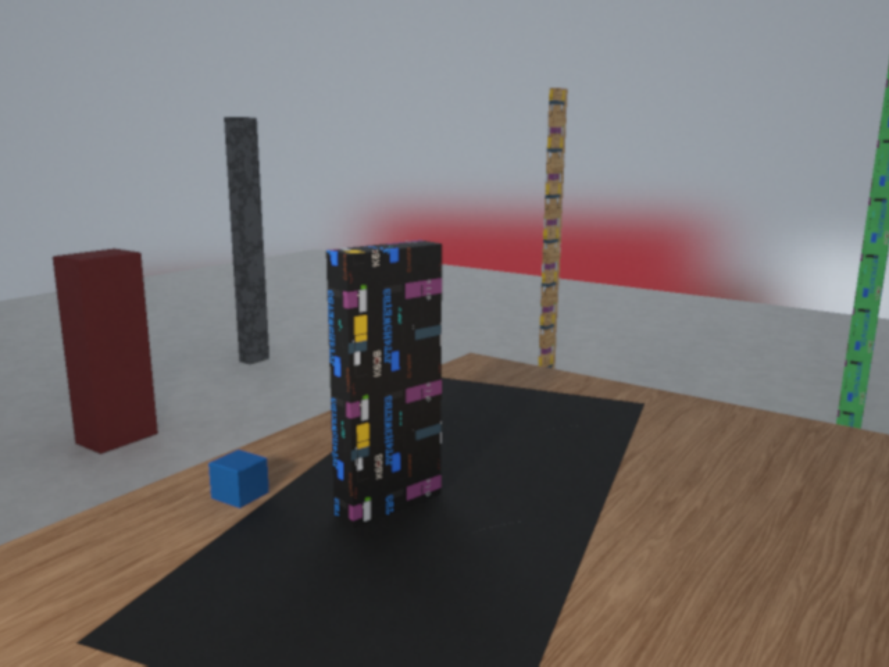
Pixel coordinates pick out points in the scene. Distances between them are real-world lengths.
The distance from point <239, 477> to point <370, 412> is 6 inches.
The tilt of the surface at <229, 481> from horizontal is 90 degrees.
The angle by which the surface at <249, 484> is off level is 90 degrees.
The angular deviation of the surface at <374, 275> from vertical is 0 degrees.
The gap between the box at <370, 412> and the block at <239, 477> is 3 inches.
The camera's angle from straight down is 75 degrees.
